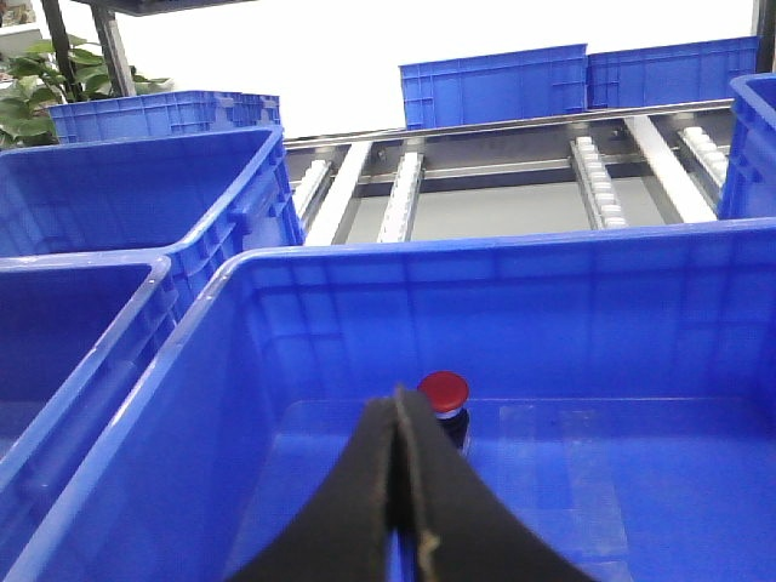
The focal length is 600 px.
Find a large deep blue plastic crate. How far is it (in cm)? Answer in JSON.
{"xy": [182, 112], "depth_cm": 156.2}
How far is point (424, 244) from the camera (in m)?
0.458
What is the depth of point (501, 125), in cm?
109.8
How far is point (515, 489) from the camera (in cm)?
45.7
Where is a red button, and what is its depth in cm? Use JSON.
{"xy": [445, 388], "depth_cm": 44.4}
